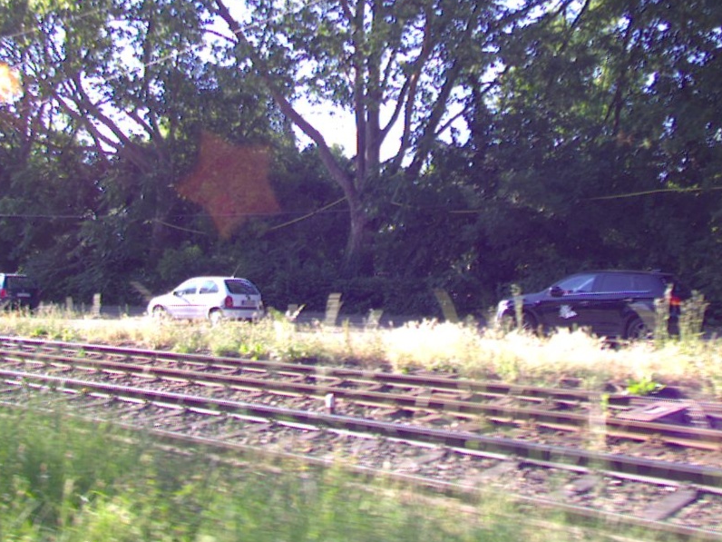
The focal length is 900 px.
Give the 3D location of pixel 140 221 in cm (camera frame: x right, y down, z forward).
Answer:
(-812, -178, 3295)

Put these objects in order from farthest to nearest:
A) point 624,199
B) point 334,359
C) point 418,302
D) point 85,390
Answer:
point 418,302 → point 624,199 → point 334,359 → point 85,390

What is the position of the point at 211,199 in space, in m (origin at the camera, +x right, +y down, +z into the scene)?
(-5.61, -2.62, 33.92)

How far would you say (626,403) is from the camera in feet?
31.8

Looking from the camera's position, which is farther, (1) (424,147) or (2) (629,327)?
(1) (424,147)

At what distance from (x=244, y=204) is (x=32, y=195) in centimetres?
1371

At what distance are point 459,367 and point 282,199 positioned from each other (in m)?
21.9

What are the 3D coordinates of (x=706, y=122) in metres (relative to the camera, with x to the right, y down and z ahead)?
(8.34, -3.51, 22.03)

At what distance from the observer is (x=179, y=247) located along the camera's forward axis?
39057 mm

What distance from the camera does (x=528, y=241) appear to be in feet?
87.3

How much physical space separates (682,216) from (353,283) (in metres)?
10.8

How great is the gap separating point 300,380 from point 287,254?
20641mm

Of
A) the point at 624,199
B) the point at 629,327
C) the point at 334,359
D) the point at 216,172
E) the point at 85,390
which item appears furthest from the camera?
the point at 216,172

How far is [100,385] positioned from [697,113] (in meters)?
17.4

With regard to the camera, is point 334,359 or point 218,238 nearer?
point 334,359

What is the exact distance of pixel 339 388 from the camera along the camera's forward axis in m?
11.9

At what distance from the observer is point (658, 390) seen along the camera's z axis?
10363 mm

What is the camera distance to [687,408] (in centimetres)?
914

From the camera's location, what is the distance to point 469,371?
12.0 m

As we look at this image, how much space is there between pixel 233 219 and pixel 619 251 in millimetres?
15226

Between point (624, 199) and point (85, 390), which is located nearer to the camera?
point (85, 390)

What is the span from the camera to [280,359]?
550 inches

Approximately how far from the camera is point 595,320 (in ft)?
60.6
